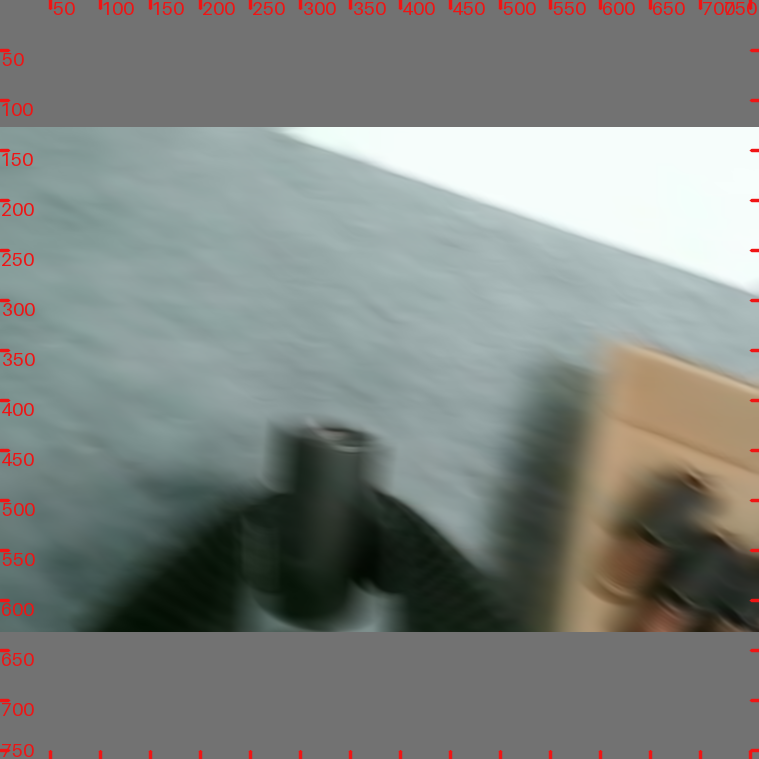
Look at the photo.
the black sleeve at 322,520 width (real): 2 centimeters
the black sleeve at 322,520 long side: 4 centimeters
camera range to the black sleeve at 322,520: 12 centimeters
